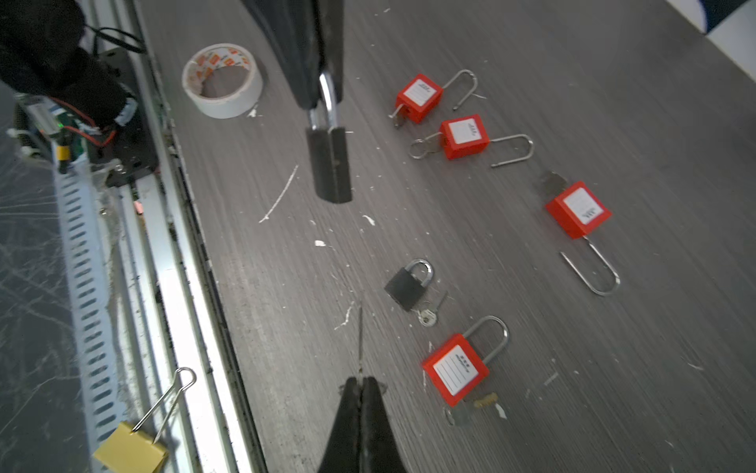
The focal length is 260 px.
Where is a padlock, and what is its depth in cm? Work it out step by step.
Position in the image: (455, 368)
Endpoints: (435, 386), (506, 325)
Span in the image = sqrt((506 - 435)^2 + (386 - 325)^2) = 94 px
Actual span: about 9.2 cm
Depth = focal length * actual span / span in the image = 260 * 9.2 / 94 = 25.4 cm
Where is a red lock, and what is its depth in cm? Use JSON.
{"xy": [418, 97], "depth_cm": 31.9}
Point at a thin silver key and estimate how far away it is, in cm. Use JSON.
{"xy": [429, 316], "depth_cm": 26.6}
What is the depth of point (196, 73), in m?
0.349
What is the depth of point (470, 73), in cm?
35.0
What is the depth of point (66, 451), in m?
0.237
